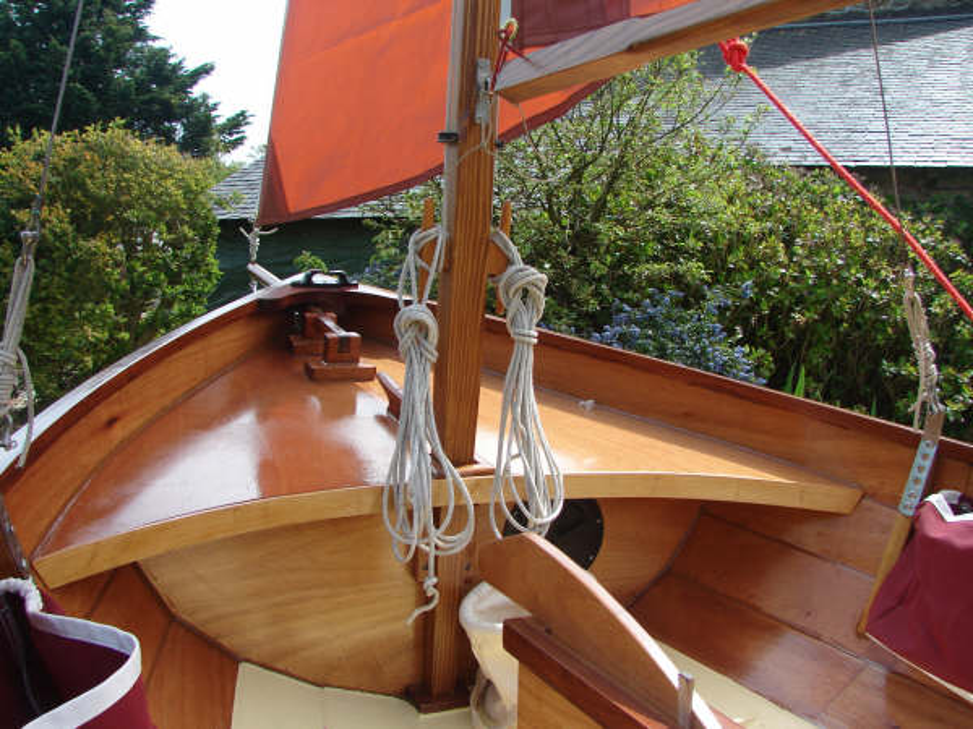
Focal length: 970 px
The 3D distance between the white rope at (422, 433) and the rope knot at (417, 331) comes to 0.5 feet.
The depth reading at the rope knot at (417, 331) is 4.5 feet.
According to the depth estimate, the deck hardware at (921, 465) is 5.3 feet from the camera.
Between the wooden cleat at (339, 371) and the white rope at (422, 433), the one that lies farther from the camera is the wooden cleat.
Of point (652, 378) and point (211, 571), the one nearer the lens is point (211, 571).
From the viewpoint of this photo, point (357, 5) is 6.9 feet away.
